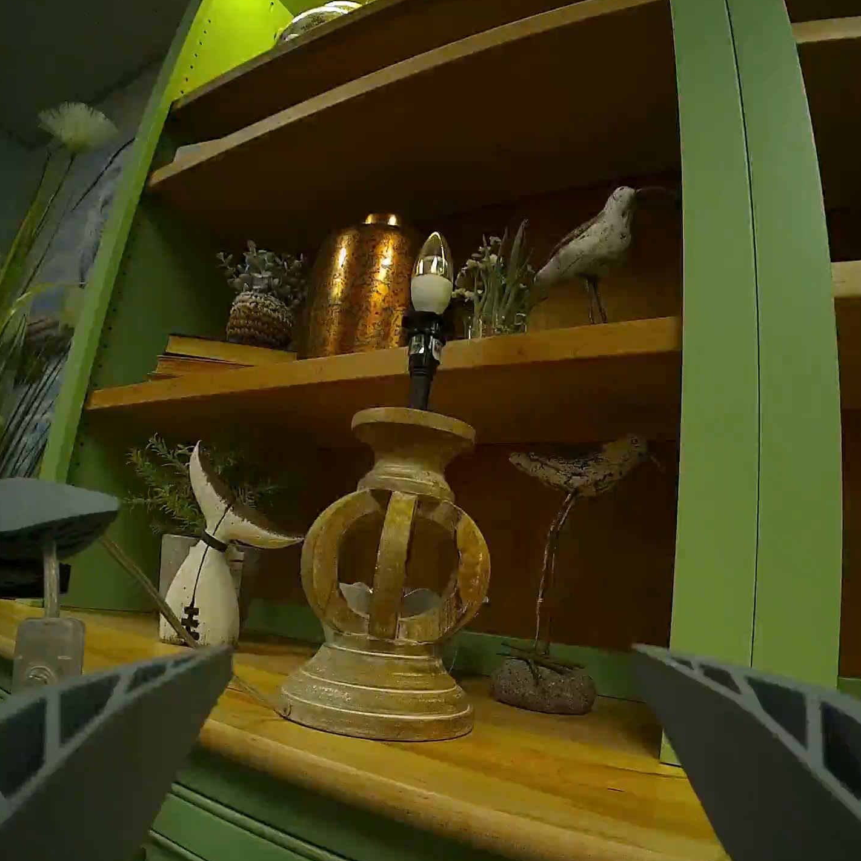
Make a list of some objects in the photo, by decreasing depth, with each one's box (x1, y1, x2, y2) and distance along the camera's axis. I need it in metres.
1. white artificial flower: [38, 102, 118, 156], 0.996 m
2. pineapple shaped planter: [219, 242, 306, 349], 0.847 m
3. book: [160, 334, 297, 365], 0.817 m
4. air plant: [125, 434, 293, 537], 0.785 m
5. copper vase: [304, 213, 421, 357], 0.720 m
6. white whale tail figurine: [159, 442, 302, 647], 0.650 m
7. air plant: [453, 222, 534, 337], 0.634 m
8. bird figurine: [532, 185, 676, 324], 0.615 m
9. bird figurine: [493, 434, 647, 714], 0.523 m
10. wooden lamp base: [277, 408, 490, 741], 0.381 m

